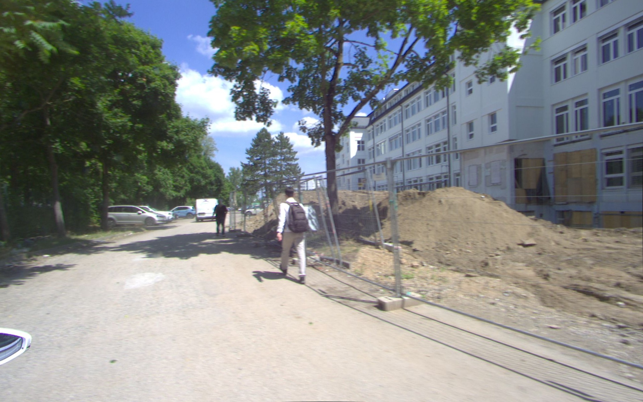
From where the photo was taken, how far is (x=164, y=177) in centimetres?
3475

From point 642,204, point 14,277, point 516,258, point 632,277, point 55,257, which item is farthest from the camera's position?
point 642,204

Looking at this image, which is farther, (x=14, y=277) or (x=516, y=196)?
(x=516, y=196)

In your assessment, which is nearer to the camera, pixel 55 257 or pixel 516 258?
pixel 516 258

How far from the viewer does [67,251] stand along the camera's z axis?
410 inches

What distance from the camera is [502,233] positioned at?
9665 millimetres

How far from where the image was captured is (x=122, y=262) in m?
8.45

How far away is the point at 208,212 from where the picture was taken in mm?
28644

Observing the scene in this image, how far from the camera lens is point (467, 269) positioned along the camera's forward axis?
659 centimetres

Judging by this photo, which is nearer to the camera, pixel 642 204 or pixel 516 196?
pixel 642 204

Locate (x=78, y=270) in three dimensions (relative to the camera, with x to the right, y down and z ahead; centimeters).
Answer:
(-552, 137, 745)

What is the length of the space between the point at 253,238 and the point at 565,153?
86.7 feet

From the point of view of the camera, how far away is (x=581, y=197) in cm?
2521

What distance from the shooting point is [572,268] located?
22.7 feet

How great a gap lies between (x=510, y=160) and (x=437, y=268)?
24.9 metres

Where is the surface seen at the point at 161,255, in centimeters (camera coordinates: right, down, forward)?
(-452, 132, 929)

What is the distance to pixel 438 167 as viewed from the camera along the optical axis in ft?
146

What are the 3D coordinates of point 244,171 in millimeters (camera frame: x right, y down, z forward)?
(-16588, -7283, 70514)

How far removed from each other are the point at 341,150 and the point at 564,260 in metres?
8.37

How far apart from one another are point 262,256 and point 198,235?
24.9 ft

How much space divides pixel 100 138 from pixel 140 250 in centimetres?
902

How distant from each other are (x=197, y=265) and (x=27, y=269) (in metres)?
3.85

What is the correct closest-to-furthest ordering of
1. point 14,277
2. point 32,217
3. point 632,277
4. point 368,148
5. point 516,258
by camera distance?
point 632,277 → point 14,277 → point 516,258 → point 32,217 → point 368,148
